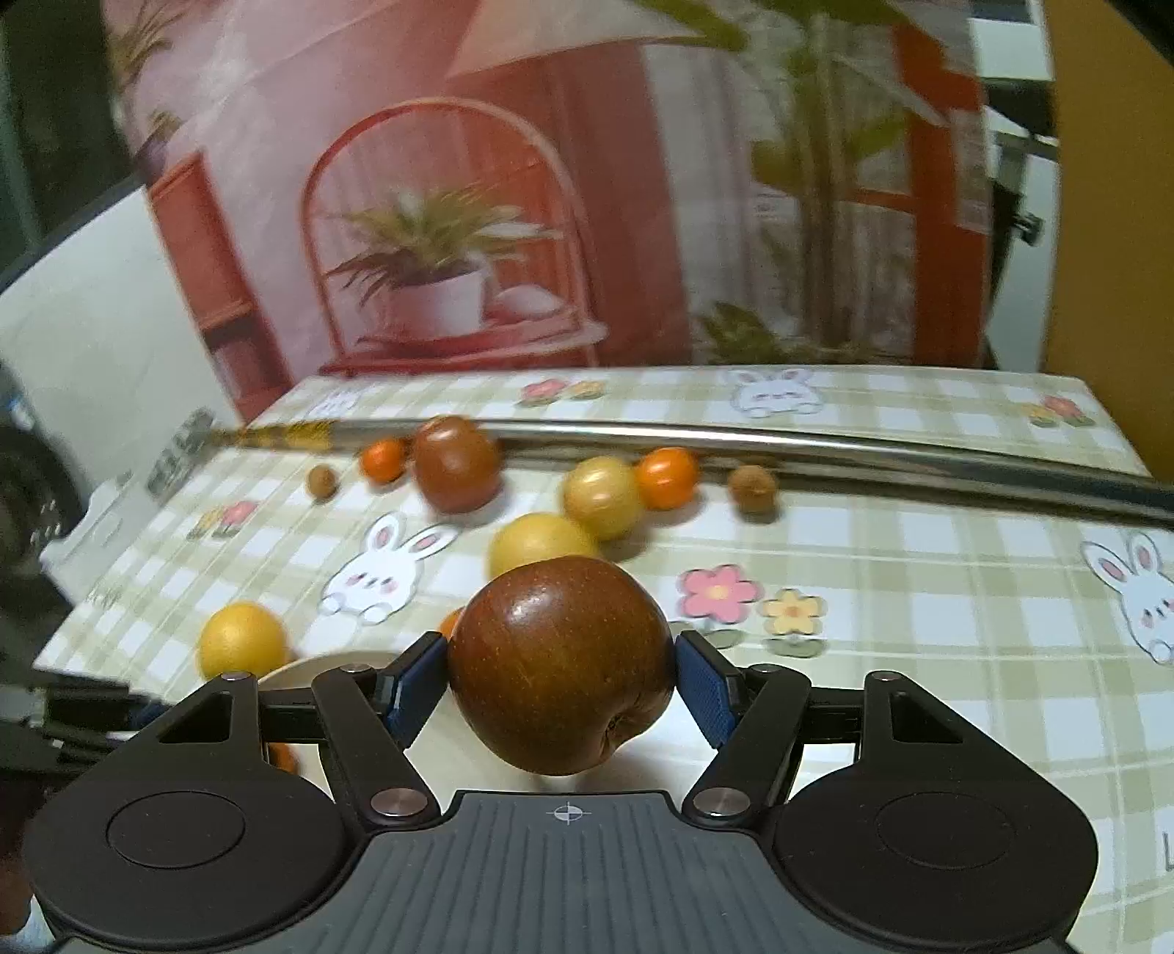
Measure the width of the dark red apple at (560, 654) from the image.
Answer: 53mm
From the camera's point of view, is the yellow fruit at (242, 637) or the dark red apple at (560, 654) farther away?
Answer: The yellow fruit
